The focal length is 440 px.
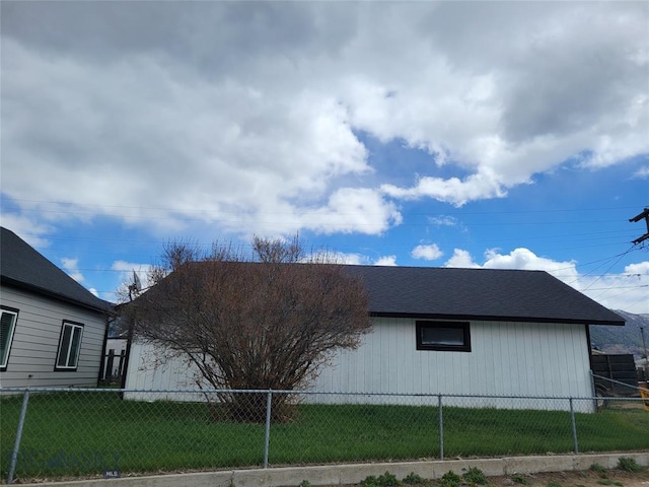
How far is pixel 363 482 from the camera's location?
17.1ft

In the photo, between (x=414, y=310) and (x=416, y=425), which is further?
(x=414, y=310)

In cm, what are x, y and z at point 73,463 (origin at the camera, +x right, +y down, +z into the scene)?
(-268, 234, 468)

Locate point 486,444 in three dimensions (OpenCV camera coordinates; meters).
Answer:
(2.37, 2.94, 6.41)

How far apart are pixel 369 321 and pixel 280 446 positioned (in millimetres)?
3616

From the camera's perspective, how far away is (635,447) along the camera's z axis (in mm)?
6973

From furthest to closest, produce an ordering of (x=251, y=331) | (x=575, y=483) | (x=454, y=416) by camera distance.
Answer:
(x=454, y=416) > (x=251, y=331) > (x=575, y=483)

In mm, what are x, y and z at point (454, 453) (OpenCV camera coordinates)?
(1794, 2883, 6035)

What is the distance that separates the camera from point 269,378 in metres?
7.50

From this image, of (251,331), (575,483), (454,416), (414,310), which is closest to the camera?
(575,483)

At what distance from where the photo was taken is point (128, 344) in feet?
32.9

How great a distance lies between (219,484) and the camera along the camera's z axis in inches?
187

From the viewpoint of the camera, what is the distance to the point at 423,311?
11062mm

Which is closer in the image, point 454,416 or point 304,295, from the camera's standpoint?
point 304,295

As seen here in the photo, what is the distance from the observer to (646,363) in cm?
2116

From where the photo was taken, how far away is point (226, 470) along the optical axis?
4.94 metres

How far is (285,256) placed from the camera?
8.29 metres

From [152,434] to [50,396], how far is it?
6.19 meters

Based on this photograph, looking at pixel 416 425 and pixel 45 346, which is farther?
pixel 45 346

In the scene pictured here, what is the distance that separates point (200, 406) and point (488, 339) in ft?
23.4

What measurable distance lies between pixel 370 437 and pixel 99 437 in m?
3.81

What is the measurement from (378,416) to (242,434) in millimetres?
3358

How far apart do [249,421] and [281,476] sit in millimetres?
2513
